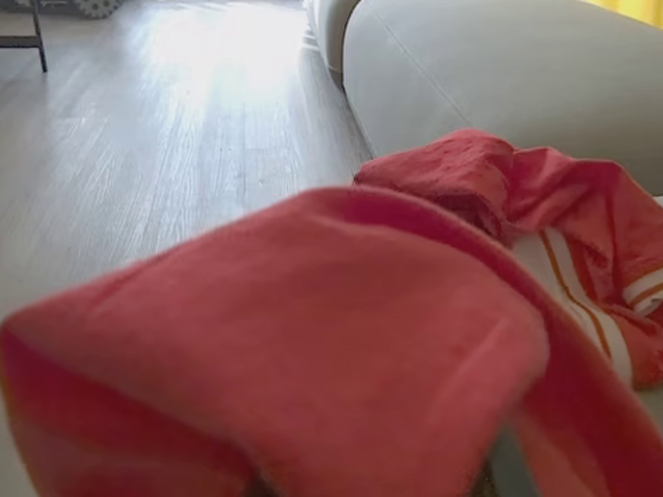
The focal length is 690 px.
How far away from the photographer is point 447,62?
41.21 inches

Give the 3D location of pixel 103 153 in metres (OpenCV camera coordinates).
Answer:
(-0.545, -0.230, 1.712)

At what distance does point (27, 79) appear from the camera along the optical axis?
2296 mm

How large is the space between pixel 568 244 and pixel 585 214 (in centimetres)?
2.1

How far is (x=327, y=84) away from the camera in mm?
2144

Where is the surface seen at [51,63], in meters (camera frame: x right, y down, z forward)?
(-0.973, -0.644, 2.454)

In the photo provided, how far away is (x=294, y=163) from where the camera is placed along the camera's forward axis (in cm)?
162.4

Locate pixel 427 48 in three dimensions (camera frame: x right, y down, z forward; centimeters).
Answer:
(16.1, -33.3, 113.4)

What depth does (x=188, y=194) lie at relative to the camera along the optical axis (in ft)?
4.890

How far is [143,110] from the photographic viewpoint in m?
2.002

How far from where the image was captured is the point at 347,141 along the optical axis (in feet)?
5.658

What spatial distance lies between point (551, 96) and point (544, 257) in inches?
21.26

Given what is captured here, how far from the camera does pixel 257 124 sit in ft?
6.117

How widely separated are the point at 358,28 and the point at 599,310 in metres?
1.347

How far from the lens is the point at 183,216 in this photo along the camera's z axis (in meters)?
1.407
